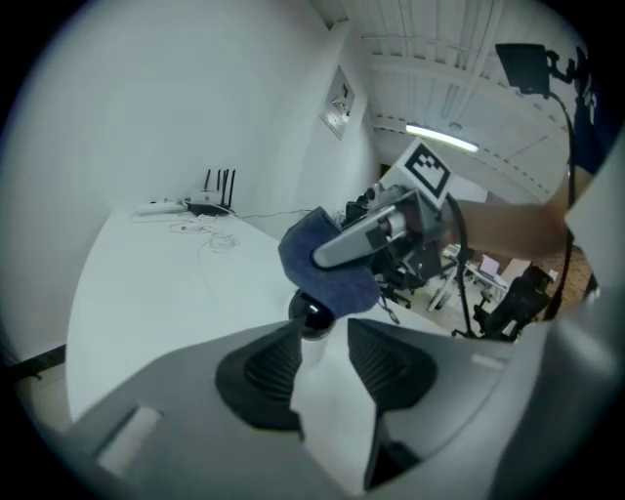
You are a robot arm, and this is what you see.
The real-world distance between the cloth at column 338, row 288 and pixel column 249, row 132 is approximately 1.12 m.
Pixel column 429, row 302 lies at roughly 1.77 m from the camera.
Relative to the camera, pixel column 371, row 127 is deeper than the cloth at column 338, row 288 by 2.18 m.
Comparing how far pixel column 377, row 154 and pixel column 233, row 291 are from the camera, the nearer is pixel column 233, row 291.
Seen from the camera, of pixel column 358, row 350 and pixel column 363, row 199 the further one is pixel column 363, row 199.
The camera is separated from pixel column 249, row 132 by 0.76 m.
